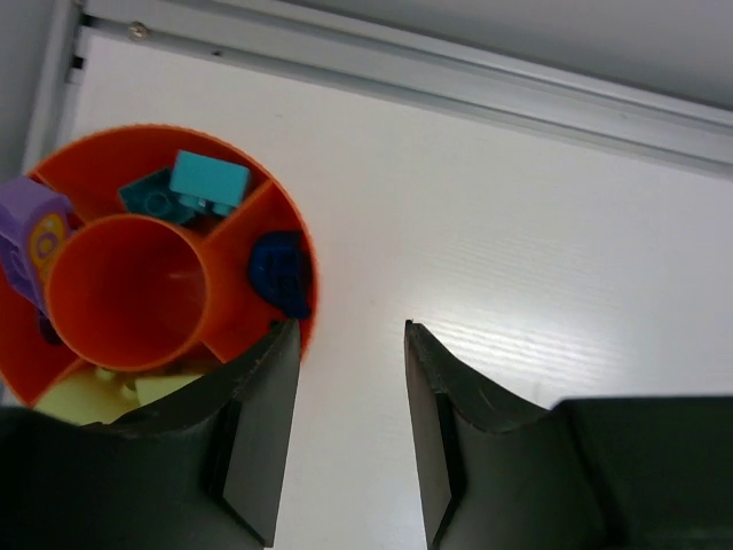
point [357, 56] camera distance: 311 mm
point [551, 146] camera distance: 314 mm
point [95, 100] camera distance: 286 mm
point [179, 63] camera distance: 291 mm
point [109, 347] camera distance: 186 mm
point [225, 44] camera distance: 306 mm
